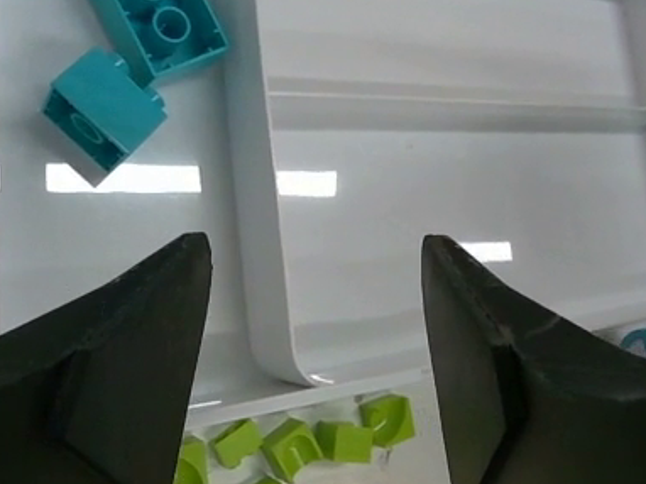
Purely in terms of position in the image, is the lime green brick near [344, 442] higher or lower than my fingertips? Lower.
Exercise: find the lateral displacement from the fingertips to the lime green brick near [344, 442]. 0.4 centimeters right.
